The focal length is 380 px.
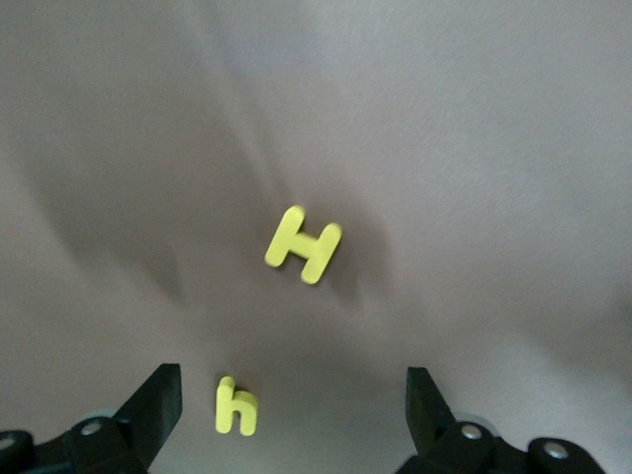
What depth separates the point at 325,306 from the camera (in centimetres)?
20.3

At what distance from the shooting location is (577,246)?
0.596ft

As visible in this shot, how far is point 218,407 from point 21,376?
0.421ft

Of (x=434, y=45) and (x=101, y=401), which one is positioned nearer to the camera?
(x=434, y=45)

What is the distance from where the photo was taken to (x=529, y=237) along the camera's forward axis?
0.182 metres

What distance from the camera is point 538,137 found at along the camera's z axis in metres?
0.169

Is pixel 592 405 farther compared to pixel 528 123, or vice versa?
pixel 592 405

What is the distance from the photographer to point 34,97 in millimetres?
182

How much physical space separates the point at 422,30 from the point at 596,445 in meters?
0.240

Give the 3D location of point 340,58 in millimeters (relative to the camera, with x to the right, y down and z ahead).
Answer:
(9, -80, 166)

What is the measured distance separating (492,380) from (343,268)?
0.104 metres

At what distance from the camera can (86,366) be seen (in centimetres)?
22.9

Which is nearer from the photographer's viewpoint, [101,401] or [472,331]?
[472,331]

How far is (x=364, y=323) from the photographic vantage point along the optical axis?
0.204 m

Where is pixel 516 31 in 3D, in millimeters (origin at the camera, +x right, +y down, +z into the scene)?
(82, -87, 157)

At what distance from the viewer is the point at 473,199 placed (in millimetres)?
179

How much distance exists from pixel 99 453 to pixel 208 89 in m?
0.147

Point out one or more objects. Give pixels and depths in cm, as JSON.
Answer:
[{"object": "lowercase h-like letter", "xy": [237, 407], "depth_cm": 21.8}]
